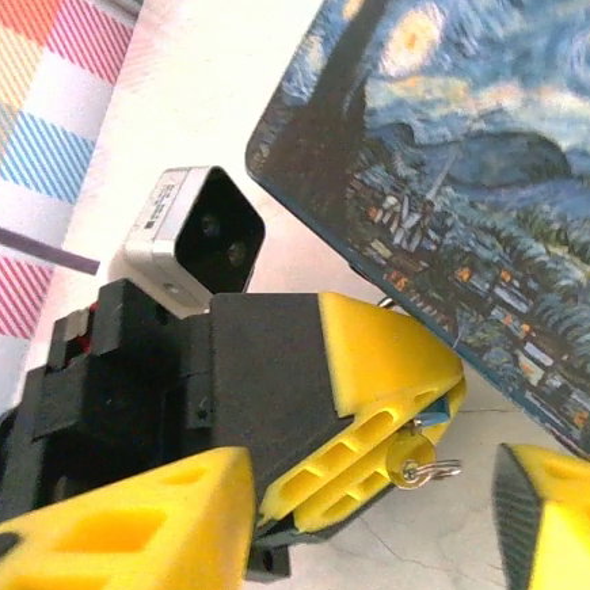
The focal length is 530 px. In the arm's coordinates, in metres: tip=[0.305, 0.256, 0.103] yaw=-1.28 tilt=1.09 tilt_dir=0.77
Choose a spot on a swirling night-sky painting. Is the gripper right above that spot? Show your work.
Swirling night-sky painting: pixel (544, 141)
Spot straight below the gripper: (445, 481)
Gap right in the picture ≈ 0.033 m
Gap up in the picture ≈ 0.066 m
Picture right, in the arm's axes = (cos(yaw), sin(yaw)) = (cos(-1.28), sin(-1.28)) = (0.287, -0.958)
Picture up, in the arm's axes = (-sin(yaw), cos(yaw)) = (0.958, 0.287)
Move = gap right * picture right + gap up * picture up = 0.033 * (0.287, -0.958) + 0.066 * (0.958, 0.287) = (0.073, -0.013) m
Goal = tip + move = (0.305, 0.256) + (0.073, -0.013) = (0.378, 0.243) m
Length of the move = sqrt(0.073^2 + (-0.013)^2) = 0.074 m
Lined up (within 0.02 m)? 0.074 >= 0.02, so no
